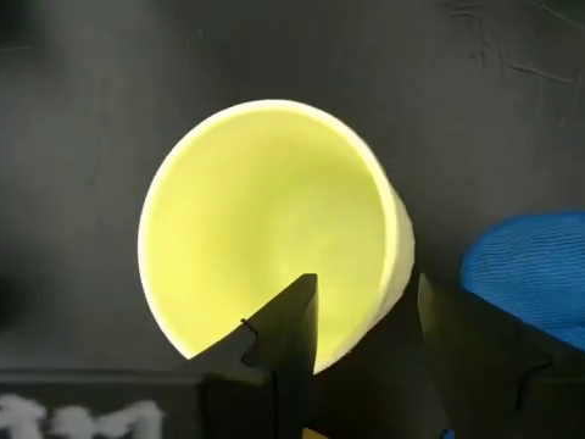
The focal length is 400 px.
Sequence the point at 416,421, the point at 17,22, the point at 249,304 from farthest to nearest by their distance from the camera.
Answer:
the point at 17,22 → the point at 416,421 → the point at 249,304

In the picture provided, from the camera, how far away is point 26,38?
1.048ft

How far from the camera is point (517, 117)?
0.178 metres

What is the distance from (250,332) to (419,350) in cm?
14.1

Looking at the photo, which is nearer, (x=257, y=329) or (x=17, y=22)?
(x=257, y=329)

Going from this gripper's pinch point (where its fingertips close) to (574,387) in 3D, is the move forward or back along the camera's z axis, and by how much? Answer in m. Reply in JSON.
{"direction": "back", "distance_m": 0.063}

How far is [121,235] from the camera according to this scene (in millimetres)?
263

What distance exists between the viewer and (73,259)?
27.6 centimetres

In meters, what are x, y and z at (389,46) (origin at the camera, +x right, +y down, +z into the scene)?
(0.052, -0.093, 0.207)

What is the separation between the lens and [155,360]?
243 mm

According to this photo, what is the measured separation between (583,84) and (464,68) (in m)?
0.054

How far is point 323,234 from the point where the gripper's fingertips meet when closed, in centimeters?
7.1

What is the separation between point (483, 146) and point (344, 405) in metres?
0.146

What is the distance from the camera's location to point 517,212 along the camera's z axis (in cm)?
17.4

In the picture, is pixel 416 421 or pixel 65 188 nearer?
pixel 416 421

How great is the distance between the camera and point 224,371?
0.187 ft

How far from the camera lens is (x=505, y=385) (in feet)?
0.196

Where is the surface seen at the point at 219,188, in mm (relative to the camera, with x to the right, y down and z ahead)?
(-26, -11, 146)

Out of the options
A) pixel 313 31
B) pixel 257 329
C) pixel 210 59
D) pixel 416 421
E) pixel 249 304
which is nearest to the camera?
pixel 257 329

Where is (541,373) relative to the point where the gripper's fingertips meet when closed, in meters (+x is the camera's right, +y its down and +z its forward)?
(0.015, 0.003, -0.055)

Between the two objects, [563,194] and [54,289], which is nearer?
[563,194]

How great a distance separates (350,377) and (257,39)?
199 mm

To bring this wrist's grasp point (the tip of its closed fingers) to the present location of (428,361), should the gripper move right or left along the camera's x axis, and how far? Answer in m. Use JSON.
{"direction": "right", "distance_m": 0.044}

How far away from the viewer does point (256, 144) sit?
0.137m

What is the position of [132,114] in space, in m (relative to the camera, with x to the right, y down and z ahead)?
(-0.105, -0.070, 0.271)

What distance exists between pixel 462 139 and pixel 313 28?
0.107 metres

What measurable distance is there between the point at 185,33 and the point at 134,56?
0.136ft
